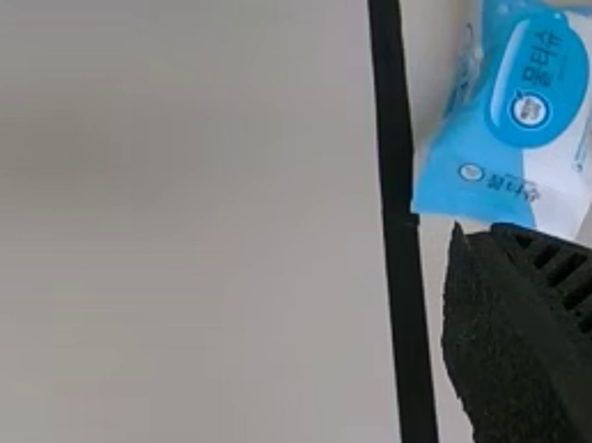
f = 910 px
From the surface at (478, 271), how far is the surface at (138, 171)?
391 millimetres
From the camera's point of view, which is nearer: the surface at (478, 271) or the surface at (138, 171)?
the surface at (478, 271)
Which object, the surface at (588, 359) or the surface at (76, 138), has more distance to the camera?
the surface at (76, 138)
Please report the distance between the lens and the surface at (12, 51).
502 millimetres
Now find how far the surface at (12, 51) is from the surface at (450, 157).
251 millimetres
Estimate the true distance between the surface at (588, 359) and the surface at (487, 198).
380 millimetres
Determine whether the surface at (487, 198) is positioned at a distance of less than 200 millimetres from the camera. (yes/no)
no
